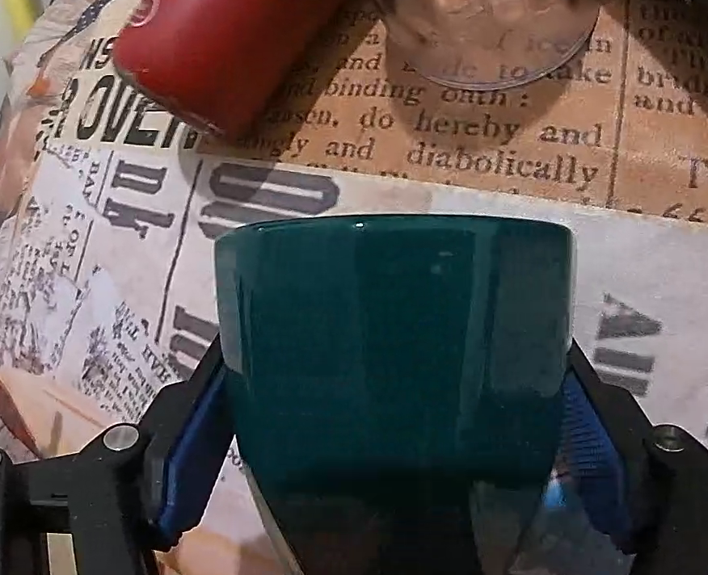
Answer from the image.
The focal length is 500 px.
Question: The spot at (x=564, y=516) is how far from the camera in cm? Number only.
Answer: 11.0

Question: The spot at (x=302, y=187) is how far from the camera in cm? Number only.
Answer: 16.1

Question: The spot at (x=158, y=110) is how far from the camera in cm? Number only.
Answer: 21.0

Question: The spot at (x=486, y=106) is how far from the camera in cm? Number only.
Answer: 13.5

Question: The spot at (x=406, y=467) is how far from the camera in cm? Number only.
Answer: 7.3

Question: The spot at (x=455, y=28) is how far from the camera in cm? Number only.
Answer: 11.6

